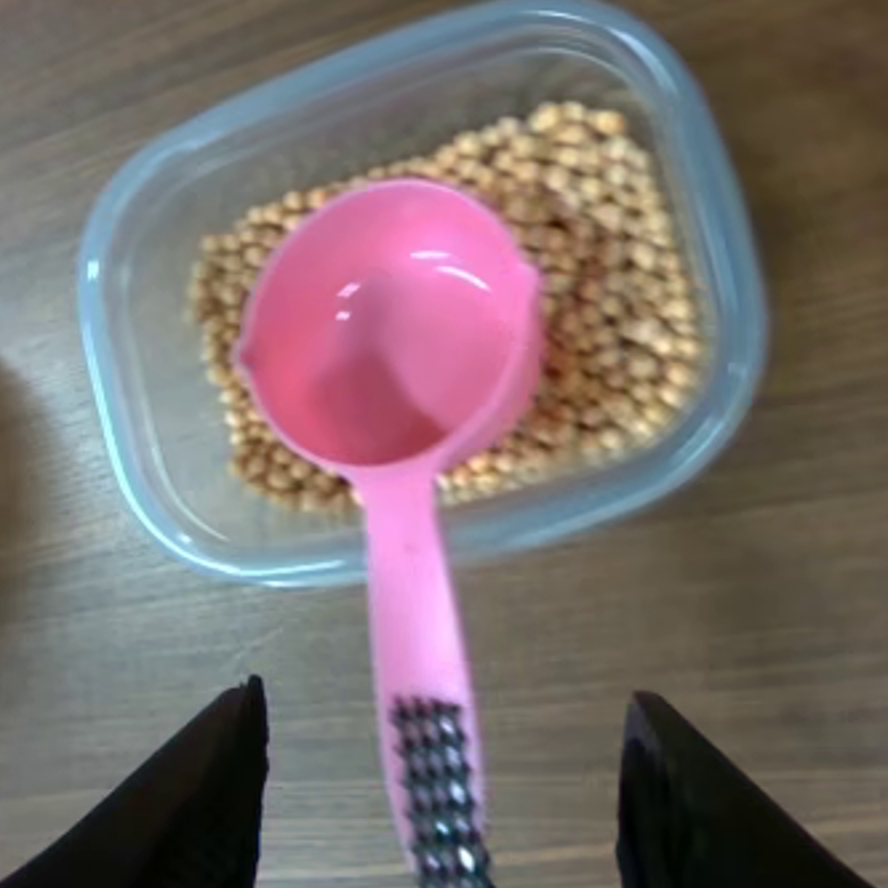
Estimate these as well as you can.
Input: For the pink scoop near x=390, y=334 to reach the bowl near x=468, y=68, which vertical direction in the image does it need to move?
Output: Up
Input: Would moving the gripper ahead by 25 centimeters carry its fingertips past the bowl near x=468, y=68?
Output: Yes
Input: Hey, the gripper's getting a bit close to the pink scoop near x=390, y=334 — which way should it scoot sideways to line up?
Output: Left
